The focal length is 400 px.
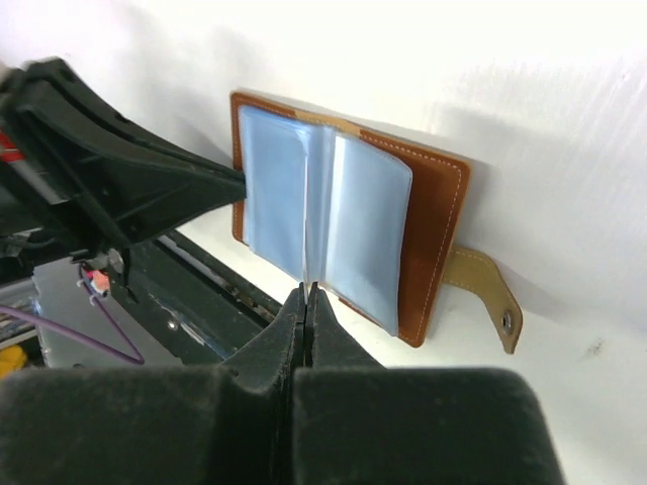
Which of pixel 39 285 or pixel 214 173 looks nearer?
pixel 214 173

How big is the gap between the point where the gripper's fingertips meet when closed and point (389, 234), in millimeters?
62

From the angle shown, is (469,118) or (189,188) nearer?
(469,118)

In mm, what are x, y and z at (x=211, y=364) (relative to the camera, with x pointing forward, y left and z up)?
(377, 109, -114)

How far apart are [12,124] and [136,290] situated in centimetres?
28.4

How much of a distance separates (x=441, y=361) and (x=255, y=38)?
0.686 feet

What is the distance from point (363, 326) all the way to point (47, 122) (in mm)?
197

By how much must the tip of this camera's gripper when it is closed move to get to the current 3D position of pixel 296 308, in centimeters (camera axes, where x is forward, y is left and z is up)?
(-3.1, 0.3, 0.1)

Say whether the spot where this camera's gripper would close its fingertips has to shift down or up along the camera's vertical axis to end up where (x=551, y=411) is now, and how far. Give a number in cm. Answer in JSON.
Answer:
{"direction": "down", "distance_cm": 5.9}

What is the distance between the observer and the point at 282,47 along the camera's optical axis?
0.22 m

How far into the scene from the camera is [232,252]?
11.97 inches

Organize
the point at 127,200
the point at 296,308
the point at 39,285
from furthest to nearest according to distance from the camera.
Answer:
the point at 39,285, the point at 127,200, the point at 296,308

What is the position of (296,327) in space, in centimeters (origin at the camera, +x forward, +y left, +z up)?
(10.2, 0.8, -2.1)

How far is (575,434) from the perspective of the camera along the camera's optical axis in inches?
7.13

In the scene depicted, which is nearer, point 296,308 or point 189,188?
point 296,308

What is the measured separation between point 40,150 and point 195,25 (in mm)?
126

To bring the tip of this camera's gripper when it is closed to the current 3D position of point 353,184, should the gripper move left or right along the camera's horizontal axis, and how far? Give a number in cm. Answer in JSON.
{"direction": "right", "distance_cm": 1.9}

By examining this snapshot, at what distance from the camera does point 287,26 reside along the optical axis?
210mm

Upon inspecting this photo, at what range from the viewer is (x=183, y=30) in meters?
0.26

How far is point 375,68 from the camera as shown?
0.19 metres

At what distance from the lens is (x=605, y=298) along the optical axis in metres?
0.16

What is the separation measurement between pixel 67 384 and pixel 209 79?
10.32 inches

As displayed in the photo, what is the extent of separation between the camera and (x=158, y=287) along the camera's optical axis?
1.319 ft

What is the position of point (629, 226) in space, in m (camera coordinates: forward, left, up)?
(0.144, -0.111, 0.007)

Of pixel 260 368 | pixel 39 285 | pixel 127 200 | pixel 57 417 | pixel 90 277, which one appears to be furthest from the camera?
pixel 39 285

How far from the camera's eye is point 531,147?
15.6 centimetres

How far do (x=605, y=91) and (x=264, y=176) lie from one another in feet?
0.54
